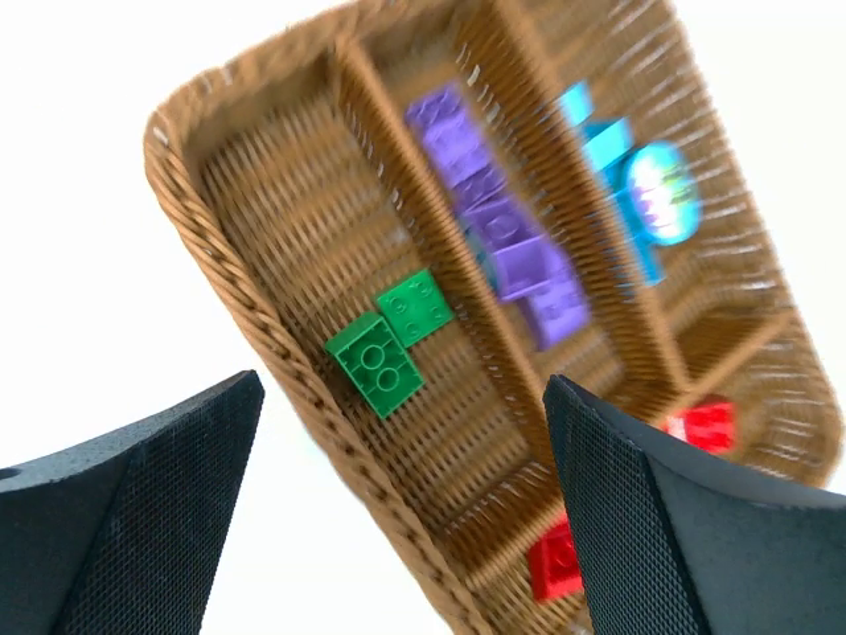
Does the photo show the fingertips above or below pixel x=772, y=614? above
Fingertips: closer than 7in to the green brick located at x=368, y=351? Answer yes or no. yes
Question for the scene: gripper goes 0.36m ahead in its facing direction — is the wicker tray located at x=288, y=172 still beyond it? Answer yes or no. no
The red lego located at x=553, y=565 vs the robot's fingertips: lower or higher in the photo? lower
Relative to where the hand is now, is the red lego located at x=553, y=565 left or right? right
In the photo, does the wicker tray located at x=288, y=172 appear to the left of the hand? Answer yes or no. yes
